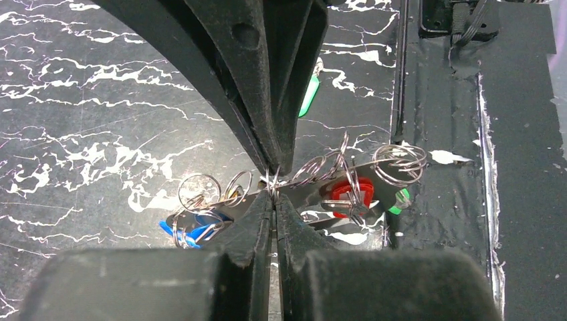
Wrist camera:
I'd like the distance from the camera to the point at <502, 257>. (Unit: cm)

19.5

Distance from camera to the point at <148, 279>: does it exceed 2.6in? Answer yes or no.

no

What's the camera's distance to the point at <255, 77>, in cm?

9.4

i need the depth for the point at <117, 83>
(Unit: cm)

31.6

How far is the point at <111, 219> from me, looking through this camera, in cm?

24.9

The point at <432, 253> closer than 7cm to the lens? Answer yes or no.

yes

